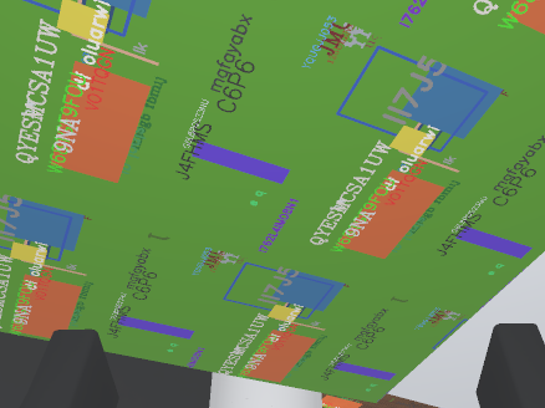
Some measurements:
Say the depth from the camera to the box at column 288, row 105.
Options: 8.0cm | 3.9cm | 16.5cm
16.5cm
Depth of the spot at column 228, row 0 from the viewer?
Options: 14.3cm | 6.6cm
14.3cm
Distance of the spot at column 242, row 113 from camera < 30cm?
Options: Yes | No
Yes
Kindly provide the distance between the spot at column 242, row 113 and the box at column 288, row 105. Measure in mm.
13mm
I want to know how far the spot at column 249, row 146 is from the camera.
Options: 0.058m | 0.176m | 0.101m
0.176m
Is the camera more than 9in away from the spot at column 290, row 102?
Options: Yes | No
No
